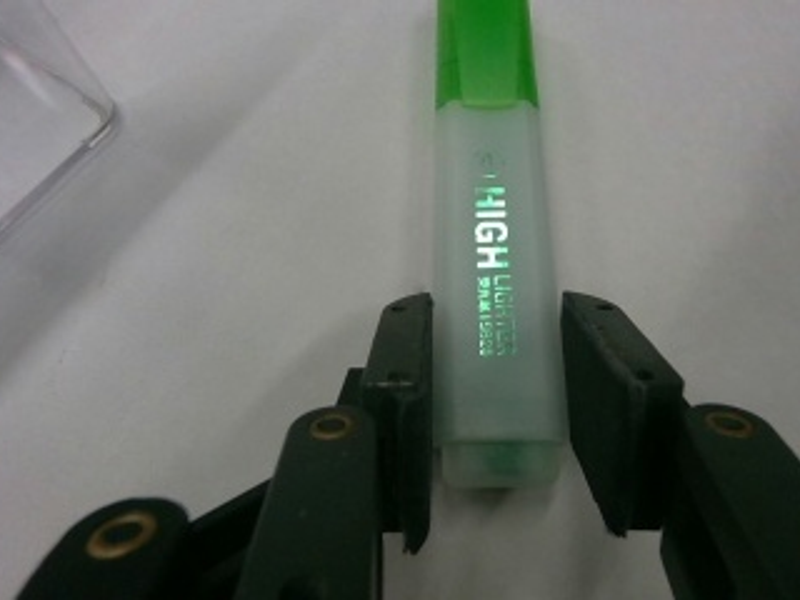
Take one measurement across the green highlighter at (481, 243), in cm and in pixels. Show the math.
True size ~ 1.9 cm
Edges: (438, 243), (548, 243)
Size in the image = 548 - 438 = 110 px
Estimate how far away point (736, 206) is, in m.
0.133
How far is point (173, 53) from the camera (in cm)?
14.1
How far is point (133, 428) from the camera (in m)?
0.106
